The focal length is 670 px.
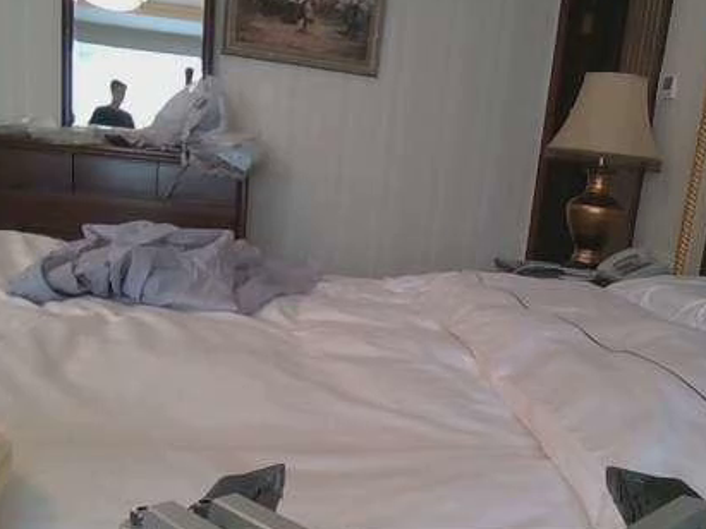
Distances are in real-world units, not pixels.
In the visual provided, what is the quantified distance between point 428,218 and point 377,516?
10.782ft

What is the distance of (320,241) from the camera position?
3.708 metres

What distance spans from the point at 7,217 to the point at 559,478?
3064mm

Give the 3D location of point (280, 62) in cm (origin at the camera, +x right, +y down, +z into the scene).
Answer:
(-35.5, -101.7, 355.9)

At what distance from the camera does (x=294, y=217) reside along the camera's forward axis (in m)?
3.680

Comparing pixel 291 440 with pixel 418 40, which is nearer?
pixel 291 440

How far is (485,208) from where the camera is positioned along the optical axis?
3.744m

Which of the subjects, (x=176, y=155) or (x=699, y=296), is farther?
(x=176, y=155)

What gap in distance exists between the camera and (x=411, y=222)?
12.231 feet

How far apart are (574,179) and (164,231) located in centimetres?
271.1

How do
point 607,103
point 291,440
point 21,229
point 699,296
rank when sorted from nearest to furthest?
point 291,440 < point 699,296 < point 607,103 < point 21,229

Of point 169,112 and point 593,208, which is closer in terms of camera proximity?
point 593,208

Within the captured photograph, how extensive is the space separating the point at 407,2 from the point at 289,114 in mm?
835

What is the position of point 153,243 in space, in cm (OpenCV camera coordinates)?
(-37.8, -3.9, 133.8)

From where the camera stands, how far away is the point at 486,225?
375.9cm

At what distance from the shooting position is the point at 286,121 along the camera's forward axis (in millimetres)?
3607

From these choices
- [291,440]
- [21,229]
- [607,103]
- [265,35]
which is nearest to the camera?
[291,440]

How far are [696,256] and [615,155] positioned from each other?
0.445m

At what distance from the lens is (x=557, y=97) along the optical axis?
358.4 cm

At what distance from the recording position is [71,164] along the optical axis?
309.7 cm

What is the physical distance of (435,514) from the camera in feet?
1.659

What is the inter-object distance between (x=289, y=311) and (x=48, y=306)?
400 millimetres

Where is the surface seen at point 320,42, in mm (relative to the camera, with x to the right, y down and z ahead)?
(-155, -1125, 3557)
